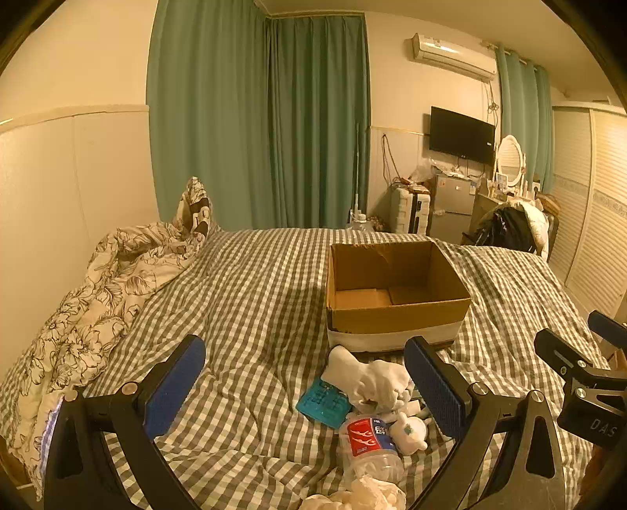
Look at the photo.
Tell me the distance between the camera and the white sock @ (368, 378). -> ~0.262 m
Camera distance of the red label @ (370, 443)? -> ~0.193 m
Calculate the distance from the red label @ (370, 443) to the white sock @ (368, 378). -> ~0.084 m
